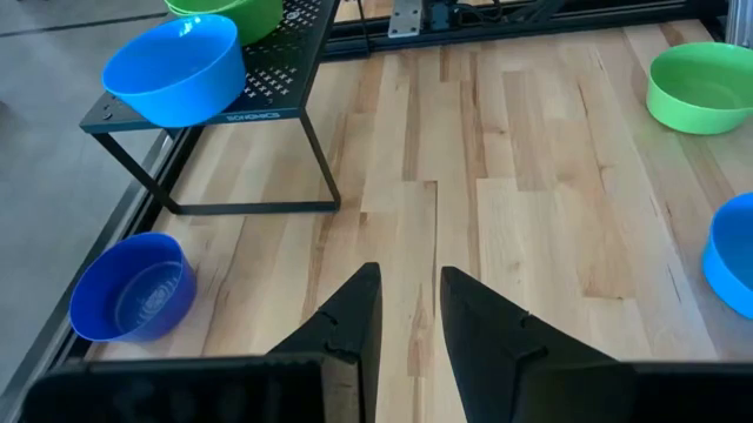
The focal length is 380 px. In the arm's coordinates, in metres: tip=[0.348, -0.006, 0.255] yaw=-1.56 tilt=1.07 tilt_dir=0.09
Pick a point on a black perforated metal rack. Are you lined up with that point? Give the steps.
Black perforated metal rack: pixel (284, 58)
Going straight down, the gripper lands: below the picture
Error right in the picture ~ -0.116 m
Error up in the picture ~ 0.304 m
Picture right, in the arm's axes = (cos(yaw), sin(yaw)) = (cos(-1.56), sin(-1.56)) = (0.011, -1.000)
Picture up, in the arm's axes = (-sin(yaw), cos(yaw)) = (1.000, 0.011)
Move = error right * picture right + error up * picture up = -0.116 * (0.011, -1.000) + 0.304 * (1.000, 0.011) = (0.303, 0.119) m
Goal = tip + move = (0.348, -0.006) + (0.303, 0.119) = (0.651, 0.113) m
Length of the move = sqrt(0.303**2 + 0.119**2) = 0.326 m
Lined up (within 0.02 m)? 0.326 >= 0.02, so no
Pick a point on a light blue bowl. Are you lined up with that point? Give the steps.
Light blue bowl: pixel (158, 75)
Going straight down, the gripper lands: below the picture
Error right in the picture ~ -0.234 m
Error up in the picture ~ 0.282 m
Picture right, in the arm's axes = (cos(yaw), sin(yaw)) = (cos(-1.56), sin(-1.56)) = (0.011, -1.000)
Picture up, in the arm's axes = (-sin(yaw), cos(yaw)) = (1.000, 0.011)
Move = error right * picture right + error up * picture up = -0.234 * (0.011, -1.000) + 0.282 * (1.000, 0.011) = (0.279, 0.237) m
Goal = tip + move = (0.348, -0.006) + (0.279, 0.237) = (0.627, 0.231) m
Length of the move = sqrt(0.279**2 + 0.237**2) = 0.366 m
Lined up (within 0.02 m)? 0.366 >= 0.02, so no
